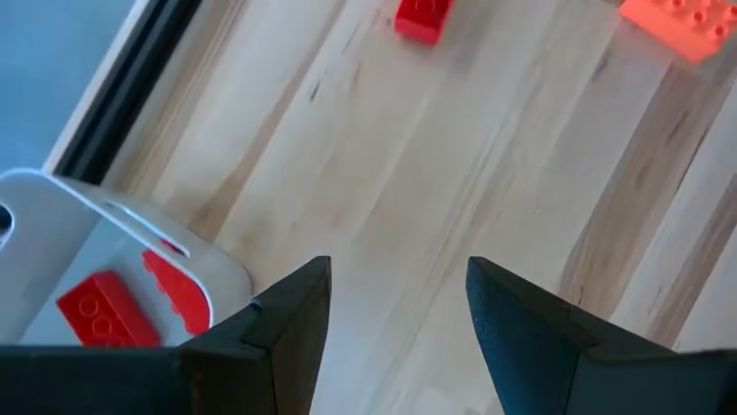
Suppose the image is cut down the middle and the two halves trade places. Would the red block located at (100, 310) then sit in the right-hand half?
yes
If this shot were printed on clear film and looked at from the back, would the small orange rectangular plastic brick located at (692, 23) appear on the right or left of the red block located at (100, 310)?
left
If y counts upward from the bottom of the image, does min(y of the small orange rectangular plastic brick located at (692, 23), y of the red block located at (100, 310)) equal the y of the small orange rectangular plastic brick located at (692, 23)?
no
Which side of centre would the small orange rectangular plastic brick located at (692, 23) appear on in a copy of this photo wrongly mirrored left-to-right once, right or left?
left
